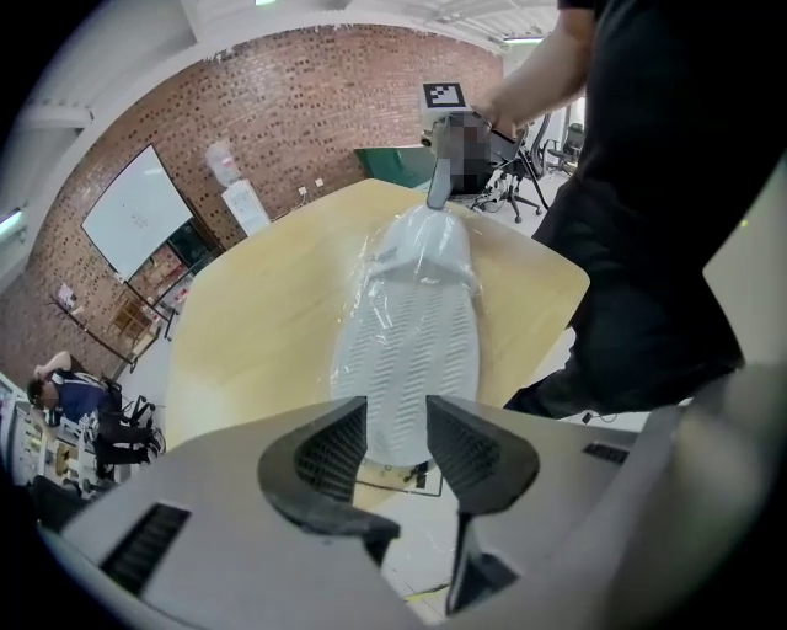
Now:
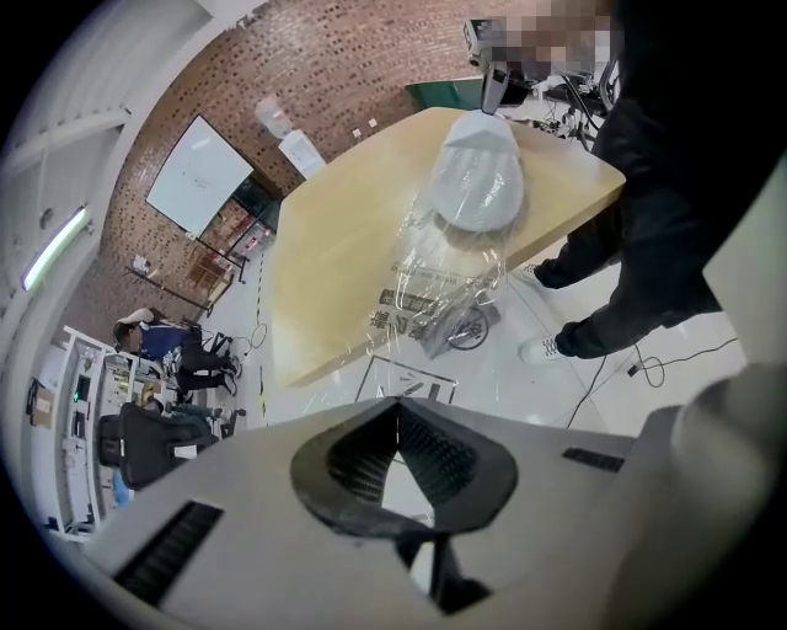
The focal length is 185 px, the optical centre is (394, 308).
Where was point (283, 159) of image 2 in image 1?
[225, 208]
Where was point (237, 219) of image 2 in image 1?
[169, 267]
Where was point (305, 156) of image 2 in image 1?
[248, 209]
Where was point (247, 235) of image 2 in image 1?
[178, 286]
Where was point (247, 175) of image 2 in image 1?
[186, 220]
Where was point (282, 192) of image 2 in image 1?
[219, 243]
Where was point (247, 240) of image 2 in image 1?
[177, 291]
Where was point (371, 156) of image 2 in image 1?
[289, 240]
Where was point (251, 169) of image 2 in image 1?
[190, 214]
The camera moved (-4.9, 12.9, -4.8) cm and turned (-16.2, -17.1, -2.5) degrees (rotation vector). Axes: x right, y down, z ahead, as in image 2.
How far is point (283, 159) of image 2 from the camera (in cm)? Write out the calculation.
Same point in image 1: (225, 208)
Lens distortion: too large to triangulate
Depth ≈ 176.4 cm
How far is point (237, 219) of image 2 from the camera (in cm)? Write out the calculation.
Same point in image 1: (169, 267)
Lens distortion: too large to triangulate
Depth ≈ 176.7 cm
